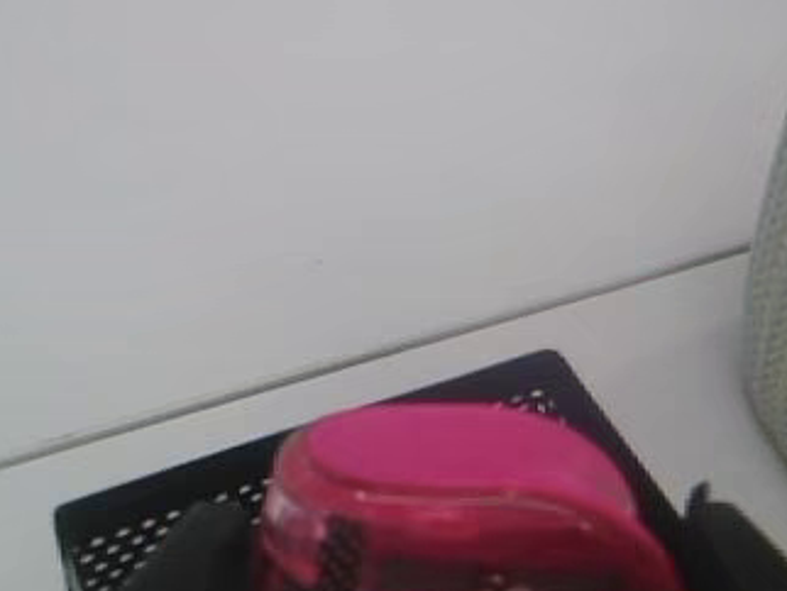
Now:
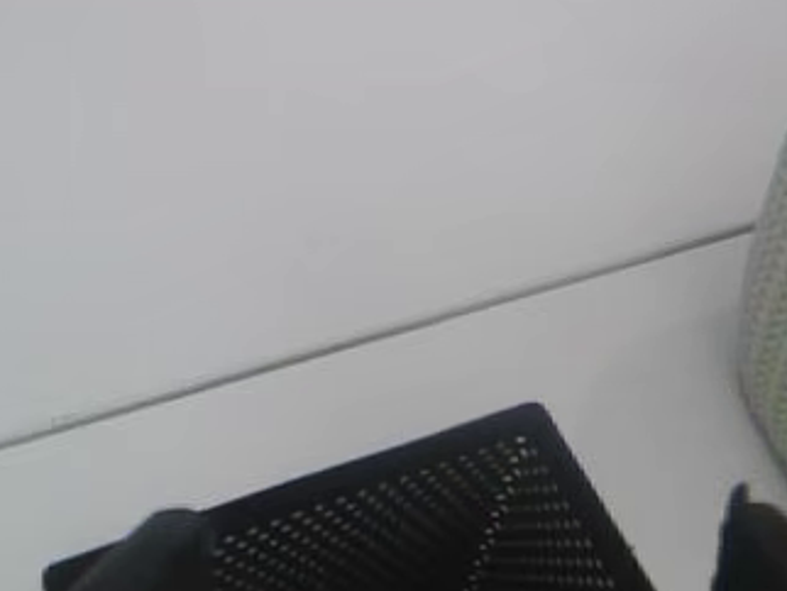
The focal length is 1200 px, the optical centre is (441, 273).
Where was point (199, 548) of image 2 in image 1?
on the gripper
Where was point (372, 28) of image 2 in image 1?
[368, 66]
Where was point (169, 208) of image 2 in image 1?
[170, 236]
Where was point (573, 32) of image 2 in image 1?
[565, 68]
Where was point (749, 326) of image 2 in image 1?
[754, 331]
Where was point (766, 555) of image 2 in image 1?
on the gripper
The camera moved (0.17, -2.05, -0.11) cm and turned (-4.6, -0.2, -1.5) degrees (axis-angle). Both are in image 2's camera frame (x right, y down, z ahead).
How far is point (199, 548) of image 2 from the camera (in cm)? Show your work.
In image 1: it moves with the camera, so can't triangulate
Depth ≈ 10.9 cm
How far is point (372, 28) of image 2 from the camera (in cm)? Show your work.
In image 1: (368, 66)
Lens distortion: small
Without the rotation = (368, 66) rotated by (4.6, 0.2, 1.5) degrees = (378, -37)
Disparity in y = -37 - 28 = -65 px
Pixels from centre = -37 - 273 = -310 px
Depth = (focal length · move down - pixels from centre · move ahead) / disparity = (1200 · (-2.05) - (-310) · (-0.11)) / (-65) = (-2460 - 34.1) / (-65) = -2494.1 / (-65) = 38.4 cm
